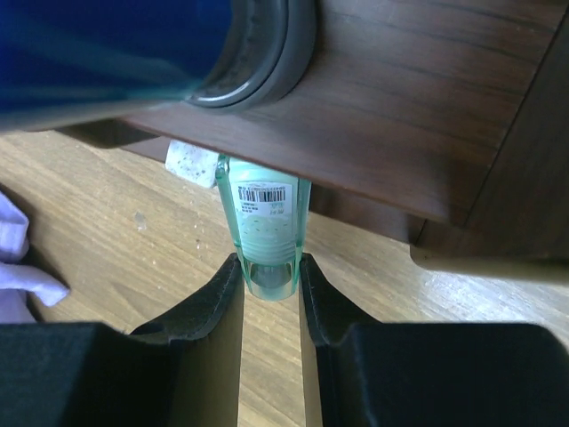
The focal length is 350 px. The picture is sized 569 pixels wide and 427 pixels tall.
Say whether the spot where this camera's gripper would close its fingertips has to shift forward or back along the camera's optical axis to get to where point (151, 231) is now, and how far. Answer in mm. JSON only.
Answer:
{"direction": "forward", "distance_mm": 61}

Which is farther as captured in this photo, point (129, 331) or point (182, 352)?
point (129, 331)

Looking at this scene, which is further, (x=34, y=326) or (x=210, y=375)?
(x=210, y=375)

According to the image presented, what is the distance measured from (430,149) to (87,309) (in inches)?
10.27

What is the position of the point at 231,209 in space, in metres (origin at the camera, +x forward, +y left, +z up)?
(0.107, 0.017, 0.002)

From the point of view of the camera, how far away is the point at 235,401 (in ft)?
0.355

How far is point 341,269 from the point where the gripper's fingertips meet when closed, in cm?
4.8

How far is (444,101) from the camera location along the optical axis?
0.068m

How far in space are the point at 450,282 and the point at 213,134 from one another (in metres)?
0.138

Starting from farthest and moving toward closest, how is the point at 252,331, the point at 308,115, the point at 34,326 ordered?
the point at 252,331 > the point at 308,115 > the point at 34,326

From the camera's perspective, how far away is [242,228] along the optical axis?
0.112m

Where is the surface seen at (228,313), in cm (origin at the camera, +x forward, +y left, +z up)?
(9.5, 1.6, -2.7)

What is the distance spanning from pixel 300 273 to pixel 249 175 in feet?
0.148

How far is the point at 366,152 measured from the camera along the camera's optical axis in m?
0.076

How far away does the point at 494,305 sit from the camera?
16.5 centimetres

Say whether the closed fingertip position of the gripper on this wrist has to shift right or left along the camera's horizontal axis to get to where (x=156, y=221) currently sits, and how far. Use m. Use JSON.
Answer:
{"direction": "left", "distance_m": 0.071}

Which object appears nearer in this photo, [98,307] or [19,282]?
[19,282]

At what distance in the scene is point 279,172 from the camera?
86mm

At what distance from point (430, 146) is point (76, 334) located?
2.67 inches

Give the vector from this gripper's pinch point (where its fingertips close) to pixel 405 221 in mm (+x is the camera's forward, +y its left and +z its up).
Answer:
(-30, -47, 18)

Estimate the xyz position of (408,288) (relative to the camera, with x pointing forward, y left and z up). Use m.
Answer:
(0.175, -0.061, -0.037)

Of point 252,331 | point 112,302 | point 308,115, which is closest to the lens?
point 308,115

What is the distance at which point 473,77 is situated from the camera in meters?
0.065

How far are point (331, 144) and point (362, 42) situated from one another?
0.021 m

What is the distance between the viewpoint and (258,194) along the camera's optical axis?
9.6cm

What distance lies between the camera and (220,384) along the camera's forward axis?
0.280 feet

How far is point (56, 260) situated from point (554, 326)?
298mm
